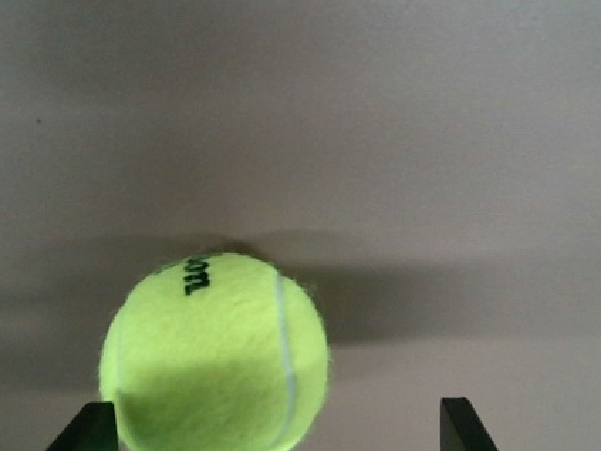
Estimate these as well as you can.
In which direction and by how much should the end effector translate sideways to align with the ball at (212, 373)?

16 mm left, more or less.

